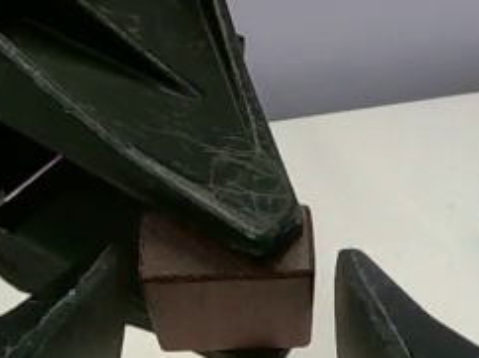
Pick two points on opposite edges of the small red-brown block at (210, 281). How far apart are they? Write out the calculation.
Real size ~ 2.9 cm
Opposite edges: (143, 284), (313, 277)
Size in the image = sqrt((313 - 143)**2 + (284 - 277)**2) = 170 px
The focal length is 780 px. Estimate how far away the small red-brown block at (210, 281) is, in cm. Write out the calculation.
Depth = focal length * real size / size in the image = 780 * 2.9 / 170 = 13.3 cm
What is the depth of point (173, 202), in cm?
13.4
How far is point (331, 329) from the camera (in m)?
0.497
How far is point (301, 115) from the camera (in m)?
0.778
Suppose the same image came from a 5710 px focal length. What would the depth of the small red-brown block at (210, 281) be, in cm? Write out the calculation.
Depth = focal length * real size / size in the image = 5710 * 2.9 / 170 = 97.4 cm
